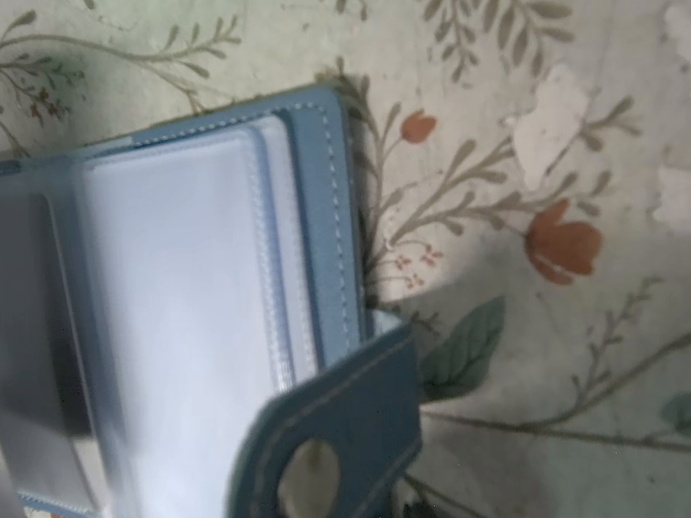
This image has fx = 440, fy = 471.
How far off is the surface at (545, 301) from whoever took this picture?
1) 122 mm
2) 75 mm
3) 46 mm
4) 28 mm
2

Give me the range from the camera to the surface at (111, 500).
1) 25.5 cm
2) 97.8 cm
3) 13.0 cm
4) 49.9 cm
3

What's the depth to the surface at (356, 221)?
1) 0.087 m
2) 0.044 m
1

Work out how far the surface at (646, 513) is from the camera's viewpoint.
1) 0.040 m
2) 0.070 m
2

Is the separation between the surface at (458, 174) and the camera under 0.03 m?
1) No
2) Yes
1

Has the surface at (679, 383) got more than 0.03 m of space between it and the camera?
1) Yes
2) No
1

